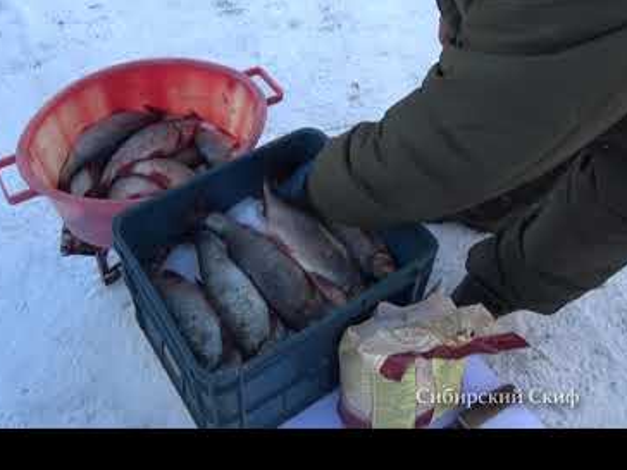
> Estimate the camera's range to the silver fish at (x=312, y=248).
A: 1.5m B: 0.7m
A
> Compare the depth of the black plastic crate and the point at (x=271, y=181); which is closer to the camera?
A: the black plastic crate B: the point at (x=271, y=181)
A
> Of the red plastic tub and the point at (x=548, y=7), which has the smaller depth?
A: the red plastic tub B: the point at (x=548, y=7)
B
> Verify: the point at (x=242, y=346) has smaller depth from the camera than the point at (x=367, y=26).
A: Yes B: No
A
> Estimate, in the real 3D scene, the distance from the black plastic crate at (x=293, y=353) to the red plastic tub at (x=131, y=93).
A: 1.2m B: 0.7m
B
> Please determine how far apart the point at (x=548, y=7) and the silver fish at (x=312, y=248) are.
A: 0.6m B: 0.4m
A
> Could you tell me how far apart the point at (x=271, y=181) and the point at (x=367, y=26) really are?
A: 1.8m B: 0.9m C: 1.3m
B
